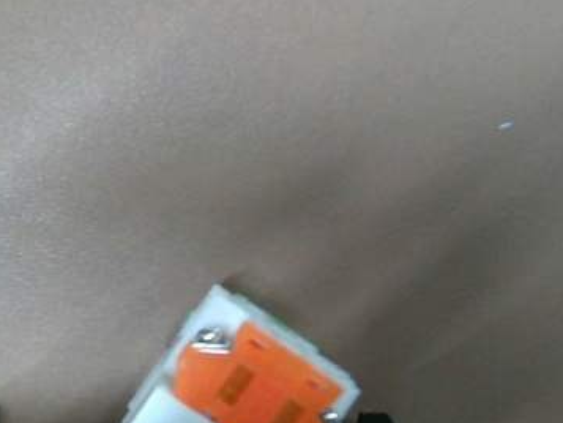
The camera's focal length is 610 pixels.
Point [557, 35] — depth? (in inches)
6.1 in.

For this image, determine the depth of point [142, 403]. (in inches)
5.0 in.

What is the depth value of point [341, 26]? (in inches)
5.9 in.

